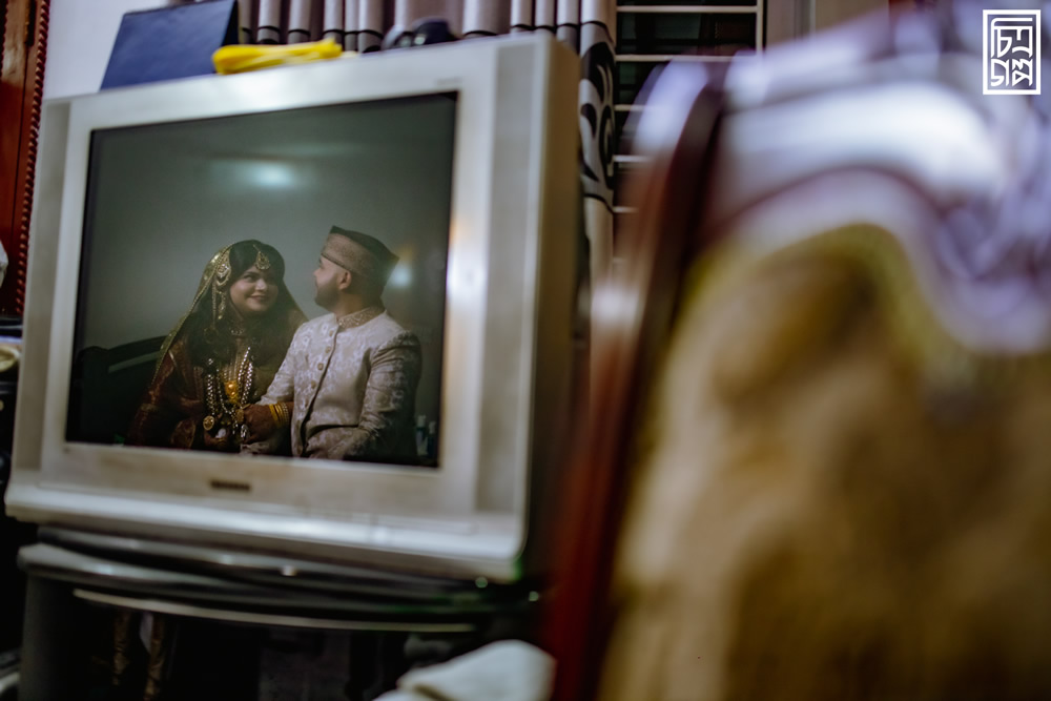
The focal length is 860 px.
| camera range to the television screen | 778 millimetres |
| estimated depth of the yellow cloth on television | 869 millimetres |
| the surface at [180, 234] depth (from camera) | 820 millimetres |
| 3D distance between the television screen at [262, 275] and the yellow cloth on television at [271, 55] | 249 millimetres |
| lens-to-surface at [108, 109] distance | 859 millimetres |
